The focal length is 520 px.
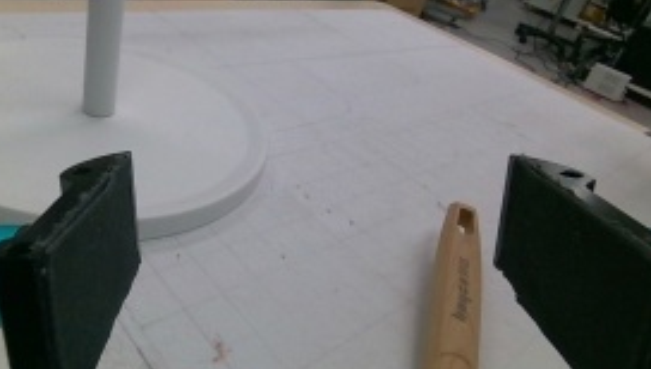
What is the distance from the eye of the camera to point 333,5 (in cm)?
69.7

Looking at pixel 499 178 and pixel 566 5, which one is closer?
pixel 499 178

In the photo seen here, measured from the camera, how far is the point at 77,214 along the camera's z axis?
72 mm

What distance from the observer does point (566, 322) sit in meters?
0.088

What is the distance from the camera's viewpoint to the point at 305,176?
327 mm

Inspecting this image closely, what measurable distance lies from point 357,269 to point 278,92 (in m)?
0.198

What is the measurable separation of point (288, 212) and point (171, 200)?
6.8 centimetres

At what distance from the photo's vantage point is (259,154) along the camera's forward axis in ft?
1.025

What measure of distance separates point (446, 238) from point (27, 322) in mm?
232

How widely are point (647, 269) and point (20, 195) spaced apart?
23.2 centimetres

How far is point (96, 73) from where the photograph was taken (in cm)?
27.7

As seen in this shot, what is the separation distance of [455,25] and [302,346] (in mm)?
3656

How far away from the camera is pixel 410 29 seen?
2.306 feet

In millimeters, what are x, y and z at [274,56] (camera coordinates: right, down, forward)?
(-49, -120, 480)

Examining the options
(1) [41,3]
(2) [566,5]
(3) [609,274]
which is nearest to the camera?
(3) [609,274]

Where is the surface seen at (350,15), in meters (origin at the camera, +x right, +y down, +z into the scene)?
(0.032, -0.222, 0.682)

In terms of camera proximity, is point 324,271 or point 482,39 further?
point 482,39

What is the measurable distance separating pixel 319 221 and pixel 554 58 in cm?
364.8

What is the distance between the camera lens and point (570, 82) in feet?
10.384

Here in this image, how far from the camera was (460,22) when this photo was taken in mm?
3642

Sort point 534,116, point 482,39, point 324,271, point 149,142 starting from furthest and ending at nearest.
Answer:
point 482,39, point 534,116, point 149,142, point 324,271

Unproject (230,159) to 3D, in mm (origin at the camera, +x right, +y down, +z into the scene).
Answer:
(-55, -15, 298)

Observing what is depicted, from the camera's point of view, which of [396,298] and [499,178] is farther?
[499,178]
